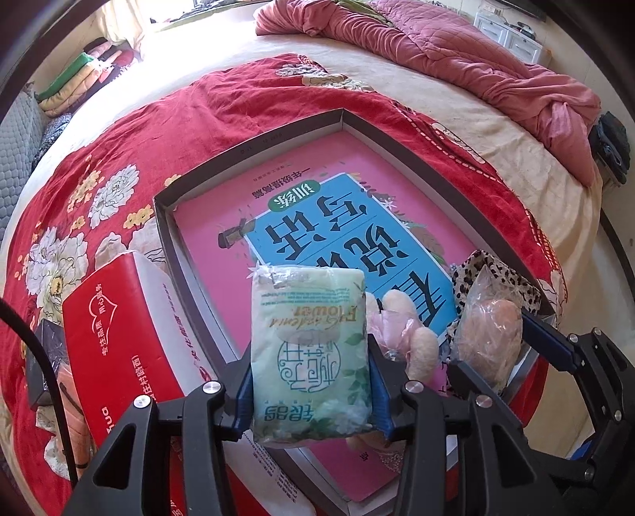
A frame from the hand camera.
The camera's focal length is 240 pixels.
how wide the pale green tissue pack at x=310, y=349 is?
1.8 inches
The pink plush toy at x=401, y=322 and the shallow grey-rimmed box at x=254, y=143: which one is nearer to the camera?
the pink plush toy
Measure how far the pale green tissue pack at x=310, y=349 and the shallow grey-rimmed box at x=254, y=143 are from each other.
8.3 inches
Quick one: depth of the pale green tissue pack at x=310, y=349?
3.6 inches
